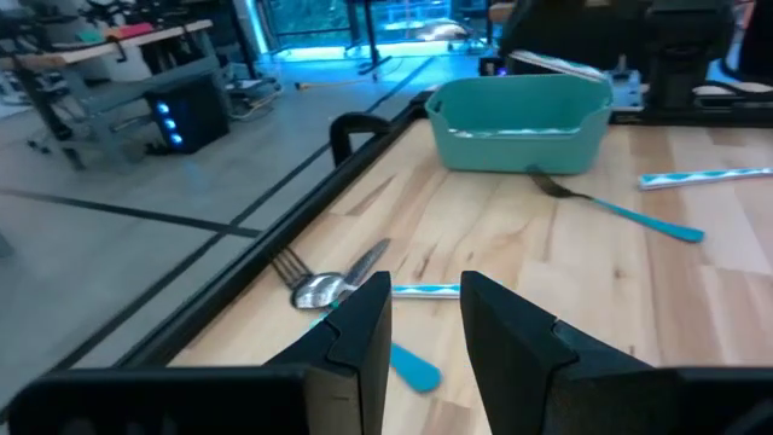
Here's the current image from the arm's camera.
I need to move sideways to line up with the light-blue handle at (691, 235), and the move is 24.6cm to the right.
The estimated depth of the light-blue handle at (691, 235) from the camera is 33.0cm.
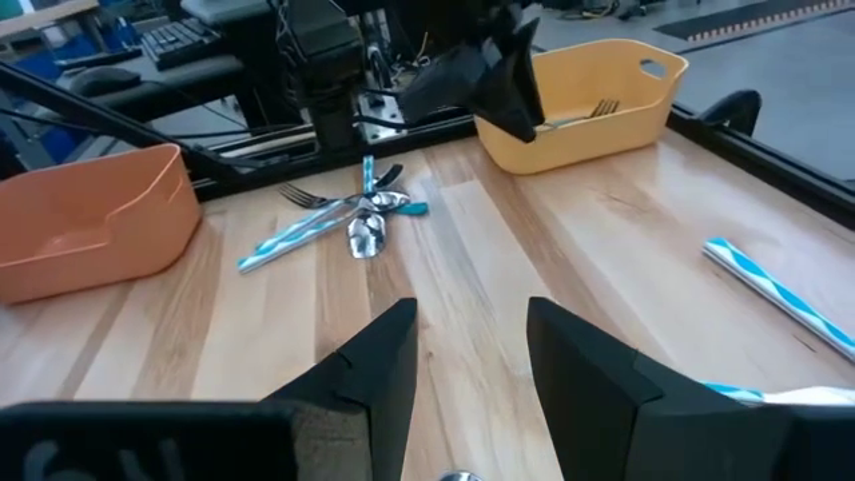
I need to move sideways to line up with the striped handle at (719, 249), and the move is 19.4cm to the right.
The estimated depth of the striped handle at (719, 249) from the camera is 31.0cm.
